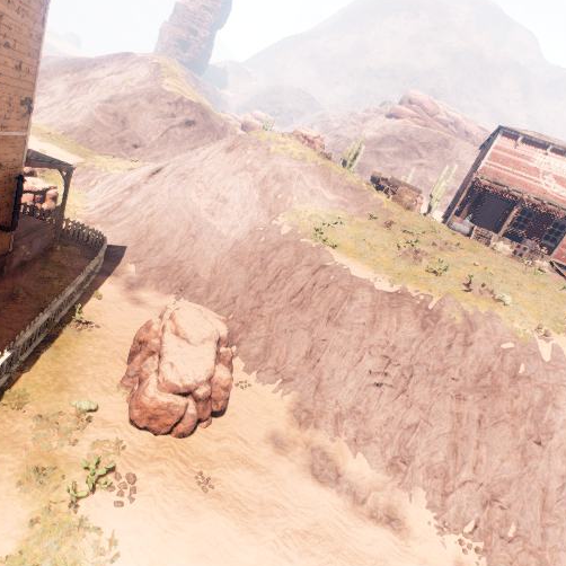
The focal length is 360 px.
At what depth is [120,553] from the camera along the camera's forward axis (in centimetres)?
612

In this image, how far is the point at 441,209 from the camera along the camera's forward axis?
1987 inches

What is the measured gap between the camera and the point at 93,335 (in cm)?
1127

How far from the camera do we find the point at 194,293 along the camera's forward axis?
51.6 feet

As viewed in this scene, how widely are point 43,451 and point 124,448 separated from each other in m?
1.64

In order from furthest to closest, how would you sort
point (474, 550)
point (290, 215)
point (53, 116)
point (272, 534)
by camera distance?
point (53, 116), point (290, 215), point (474, 550), point (272, 534)

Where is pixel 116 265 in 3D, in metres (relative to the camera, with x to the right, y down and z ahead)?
(-7.92, -0.83, 16.56)

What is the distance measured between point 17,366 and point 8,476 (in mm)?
3170

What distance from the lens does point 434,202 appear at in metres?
32.7

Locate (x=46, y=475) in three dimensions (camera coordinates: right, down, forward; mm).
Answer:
(-4680, 3798, 6693)

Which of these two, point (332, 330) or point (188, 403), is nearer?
point (188, 403)

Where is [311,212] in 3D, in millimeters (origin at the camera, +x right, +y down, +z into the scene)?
(1451, -3742, 19515)

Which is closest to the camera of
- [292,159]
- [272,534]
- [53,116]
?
[272,534]

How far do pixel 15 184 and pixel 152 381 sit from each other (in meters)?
7.91

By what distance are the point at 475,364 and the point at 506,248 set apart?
14649 mm

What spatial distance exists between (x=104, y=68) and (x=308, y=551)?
7009cm

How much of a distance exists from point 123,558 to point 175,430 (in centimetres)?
309

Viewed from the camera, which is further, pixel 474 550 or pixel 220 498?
pixel 474 550

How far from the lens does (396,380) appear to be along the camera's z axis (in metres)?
12.1

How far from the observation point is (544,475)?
34.3ft

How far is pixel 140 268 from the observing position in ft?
54.7

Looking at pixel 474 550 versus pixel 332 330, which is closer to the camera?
pixel 474 550

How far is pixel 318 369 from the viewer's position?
12983 mm
